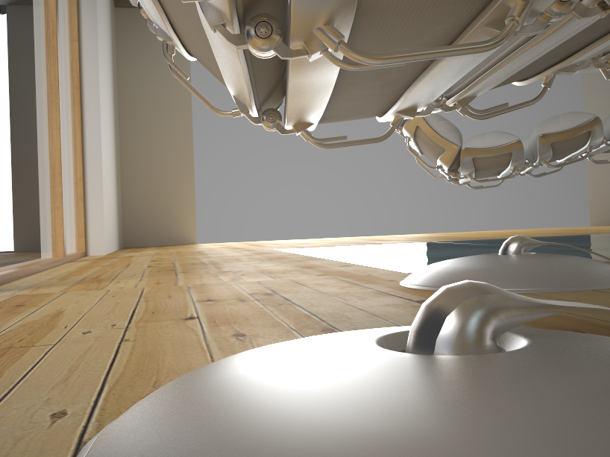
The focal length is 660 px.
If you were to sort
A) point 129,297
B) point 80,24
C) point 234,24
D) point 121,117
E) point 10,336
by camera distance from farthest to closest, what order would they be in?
point 121,117 → point 80,24 → point 129,297 → point 10,336 → point 234,24

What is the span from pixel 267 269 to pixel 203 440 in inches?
80.0

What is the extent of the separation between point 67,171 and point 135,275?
1873mm

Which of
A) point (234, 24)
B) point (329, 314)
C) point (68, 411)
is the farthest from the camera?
point (329, 314)

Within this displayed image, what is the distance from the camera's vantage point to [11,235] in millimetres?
2453

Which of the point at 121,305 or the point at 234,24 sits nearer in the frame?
the point at 234,24

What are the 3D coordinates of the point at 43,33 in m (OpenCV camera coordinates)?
(-1.32, -0.98, 3.28)

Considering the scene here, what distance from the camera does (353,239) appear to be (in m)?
6.09

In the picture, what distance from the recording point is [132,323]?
1139 millimetres

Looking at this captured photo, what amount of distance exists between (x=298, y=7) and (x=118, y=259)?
363 cm

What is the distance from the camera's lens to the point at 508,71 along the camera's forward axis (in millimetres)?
526

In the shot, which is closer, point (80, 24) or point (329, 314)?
point (329, 314)

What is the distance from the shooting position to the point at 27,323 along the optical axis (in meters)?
1.19

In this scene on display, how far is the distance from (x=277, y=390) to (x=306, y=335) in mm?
525

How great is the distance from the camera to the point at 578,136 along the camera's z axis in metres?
1.34

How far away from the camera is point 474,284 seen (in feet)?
1.60

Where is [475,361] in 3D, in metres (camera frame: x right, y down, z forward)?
(0.11, 0.09, 0.43)

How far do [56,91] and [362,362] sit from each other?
3.54m

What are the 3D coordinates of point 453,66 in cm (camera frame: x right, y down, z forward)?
(10, -11, 45)

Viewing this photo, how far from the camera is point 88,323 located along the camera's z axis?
116 cm

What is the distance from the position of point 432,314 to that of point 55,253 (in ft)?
10.7

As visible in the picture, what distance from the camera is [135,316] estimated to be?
1227 mm
